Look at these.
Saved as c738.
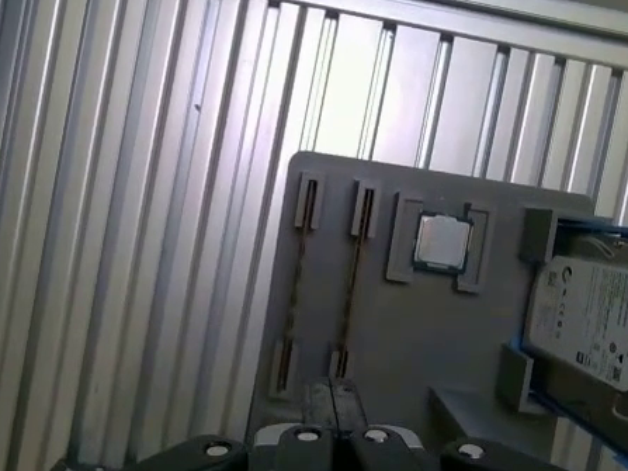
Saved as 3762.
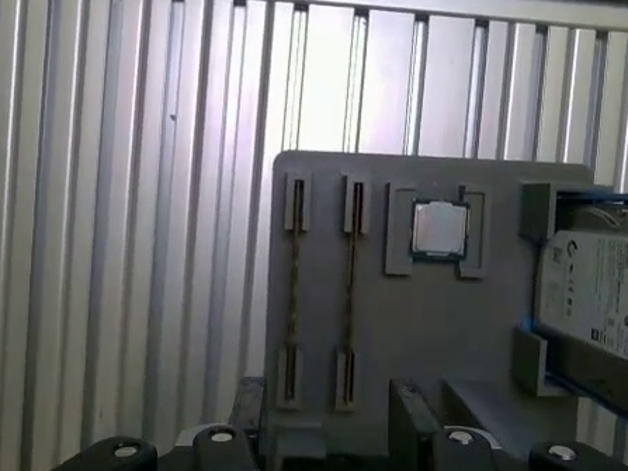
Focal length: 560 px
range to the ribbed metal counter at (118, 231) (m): 0.355
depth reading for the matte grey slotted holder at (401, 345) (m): 0.362
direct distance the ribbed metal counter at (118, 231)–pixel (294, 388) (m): 0.150
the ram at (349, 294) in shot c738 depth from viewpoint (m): 0.367
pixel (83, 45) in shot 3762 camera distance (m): 0.349
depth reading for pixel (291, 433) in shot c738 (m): 0.115
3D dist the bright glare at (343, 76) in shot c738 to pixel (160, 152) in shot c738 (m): 0.132
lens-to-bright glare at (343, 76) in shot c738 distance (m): 0.371
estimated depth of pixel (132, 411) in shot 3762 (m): 0.363
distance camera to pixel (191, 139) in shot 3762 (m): 0.355
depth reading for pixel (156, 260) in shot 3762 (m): 0.359
